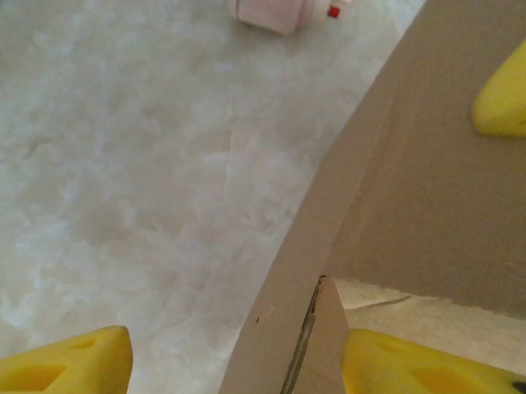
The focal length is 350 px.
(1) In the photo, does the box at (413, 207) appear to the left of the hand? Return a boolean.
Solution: False
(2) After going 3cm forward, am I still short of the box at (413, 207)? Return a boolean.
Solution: False
